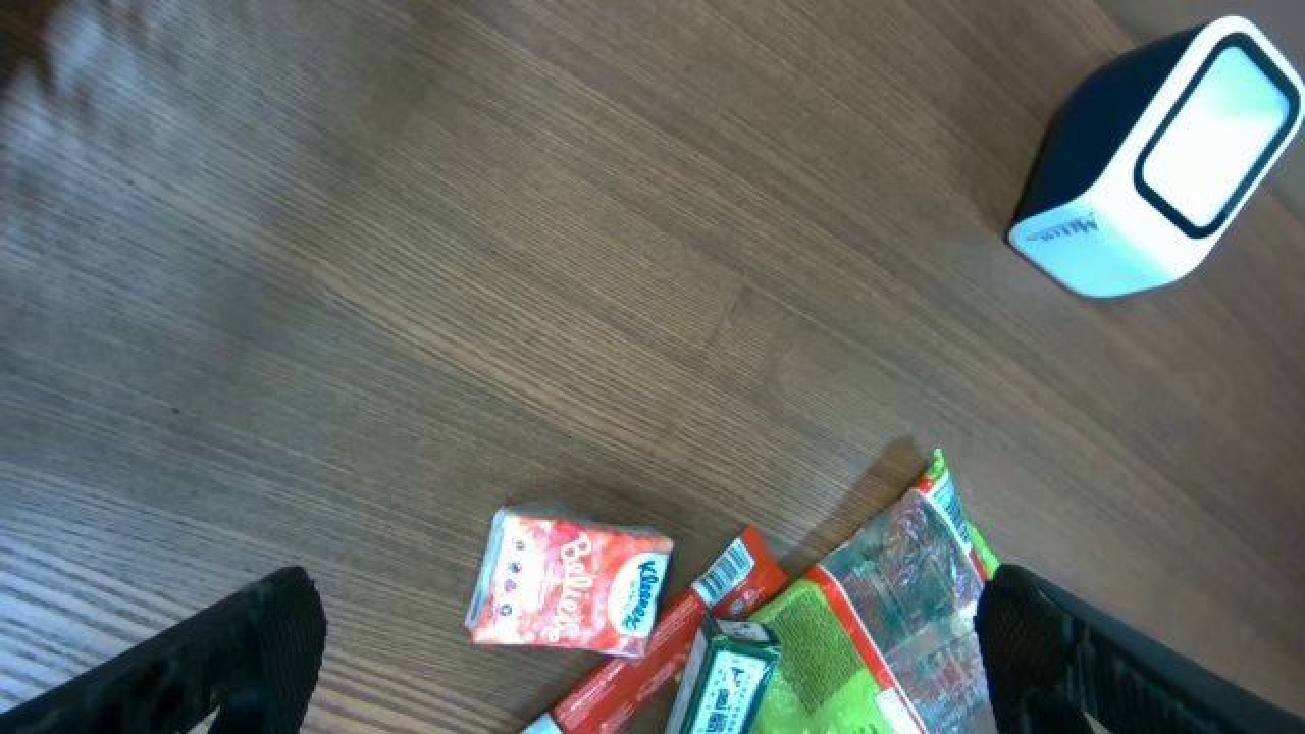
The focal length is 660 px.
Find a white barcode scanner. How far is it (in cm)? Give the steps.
Position in the image: (1171, 133)
Edges: (1075, 93), (1236, 211)
Size in the image = sqrt((1236 - 1075)^2 + (211 - 93)^2) = 200 px
Real size ≈ 10.3 cm
Depth = focal length * real size / size in the image = 660 * 10.3 / 200 = 34.0 cm
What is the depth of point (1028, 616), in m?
0.083
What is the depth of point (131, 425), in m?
0.236
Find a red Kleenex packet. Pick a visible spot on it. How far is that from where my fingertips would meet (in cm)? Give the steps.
Where the fingertips would meet: pixel (646, 603), depth ≈ 9.5 cm
Red Kleenex packet: pixel (567, 588), depth ≈ 26.0 cm
Forward = object depth - fingertip depth = 26.0 - 9.5 = 16.5 cm
Right of the fingertips ≈ -3.3 cm
Down from the fingertips ≈ 5.3 cm
Total distance = sqrt(forward^2 + right^2 + down^2) = sqrt(16.5^2 + (-3.3)^2 + 5.3^2) = 17.6 cm
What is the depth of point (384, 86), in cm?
26.6
